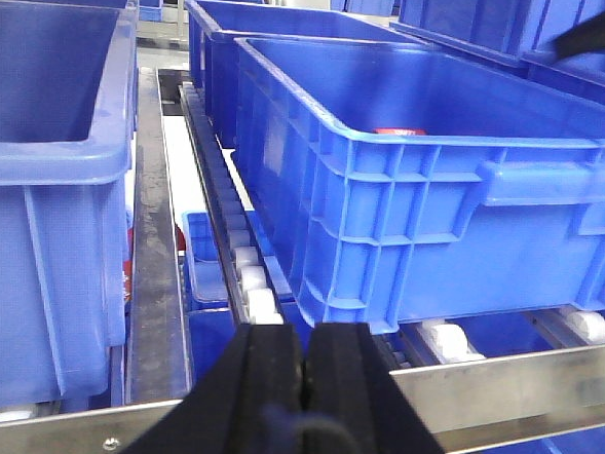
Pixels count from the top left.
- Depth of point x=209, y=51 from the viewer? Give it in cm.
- 73.9 centimetres
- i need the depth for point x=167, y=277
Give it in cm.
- 42.2 centimetres
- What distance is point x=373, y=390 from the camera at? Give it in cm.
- 8.9 centimetres
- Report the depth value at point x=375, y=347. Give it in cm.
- 10.4 centimetres
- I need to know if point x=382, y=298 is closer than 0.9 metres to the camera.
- Yes
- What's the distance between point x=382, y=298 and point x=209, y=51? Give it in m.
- 0.506 metres
